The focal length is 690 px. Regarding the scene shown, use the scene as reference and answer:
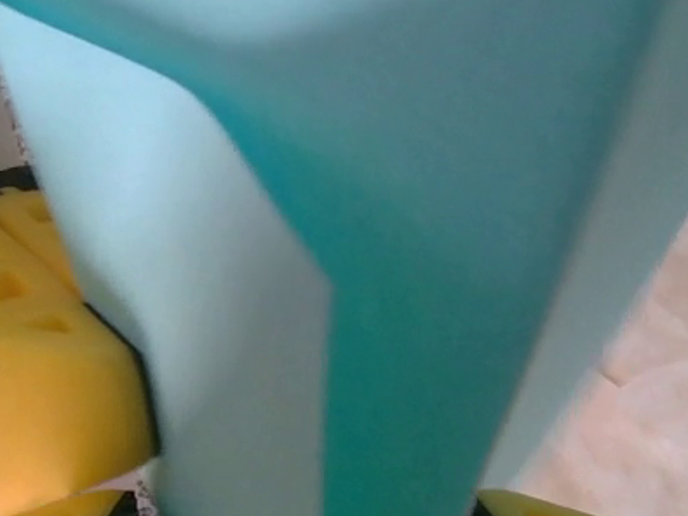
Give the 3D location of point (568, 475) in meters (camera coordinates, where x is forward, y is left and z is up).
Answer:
(0.228, -0.073, -0.071)

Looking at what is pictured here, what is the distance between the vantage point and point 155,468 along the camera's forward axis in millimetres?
88

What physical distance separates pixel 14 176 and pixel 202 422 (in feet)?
0.26

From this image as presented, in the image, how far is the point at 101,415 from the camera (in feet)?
0.26

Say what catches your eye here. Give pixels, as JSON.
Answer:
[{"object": "splayed paper", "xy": [436, 101]}]

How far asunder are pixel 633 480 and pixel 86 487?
17.0cm

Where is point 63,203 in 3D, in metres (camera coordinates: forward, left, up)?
(0.085, 0.036, 0.007)

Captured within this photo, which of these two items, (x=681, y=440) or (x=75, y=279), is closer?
(x=75, y=279)

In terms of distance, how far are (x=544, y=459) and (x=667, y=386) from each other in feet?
0.21

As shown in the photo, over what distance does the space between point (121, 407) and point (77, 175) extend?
0.03m

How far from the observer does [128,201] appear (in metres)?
0.08

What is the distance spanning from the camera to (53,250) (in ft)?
0.33

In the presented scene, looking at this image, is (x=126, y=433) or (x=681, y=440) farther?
(x=681, y=440)

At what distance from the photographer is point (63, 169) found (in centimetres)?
8.3

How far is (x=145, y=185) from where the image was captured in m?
0.07

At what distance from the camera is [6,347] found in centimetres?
7.8

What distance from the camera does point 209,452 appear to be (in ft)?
0.26
